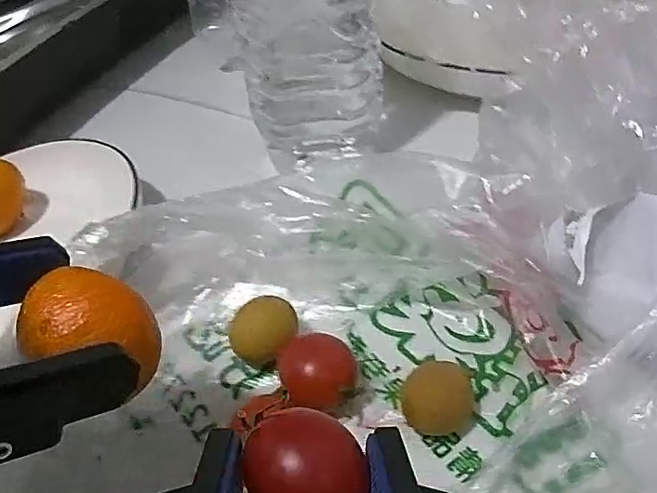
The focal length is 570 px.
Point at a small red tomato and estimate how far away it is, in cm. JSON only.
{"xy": [317, 366], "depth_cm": 19.2}
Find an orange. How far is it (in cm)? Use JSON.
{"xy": [74, 308], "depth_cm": 13.4}
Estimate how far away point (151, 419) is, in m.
0.211
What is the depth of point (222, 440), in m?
0.113
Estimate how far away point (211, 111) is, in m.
0.375
